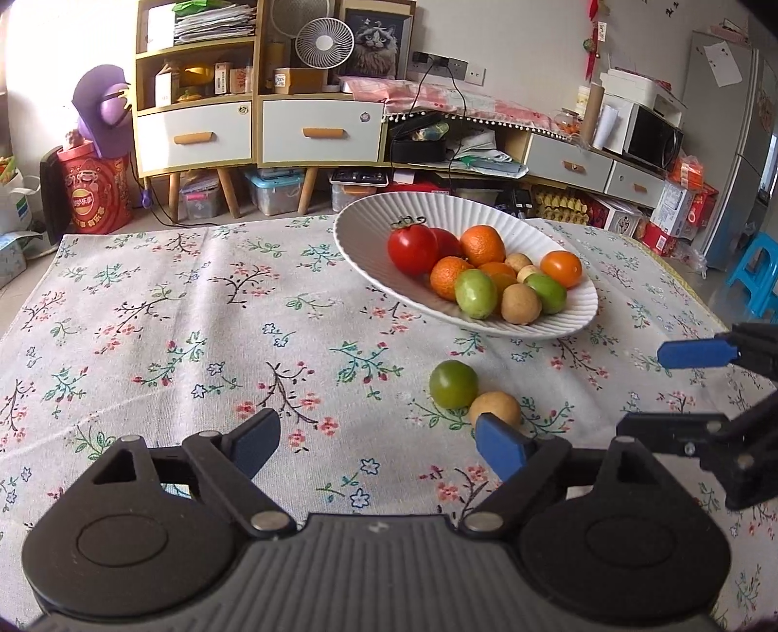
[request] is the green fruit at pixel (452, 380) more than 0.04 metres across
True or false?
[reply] False.
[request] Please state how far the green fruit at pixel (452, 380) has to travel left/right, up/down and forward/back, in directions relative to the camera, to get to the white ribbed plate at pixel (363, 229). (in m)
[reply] 0.051 left; 0.106 up; 0.087 forward
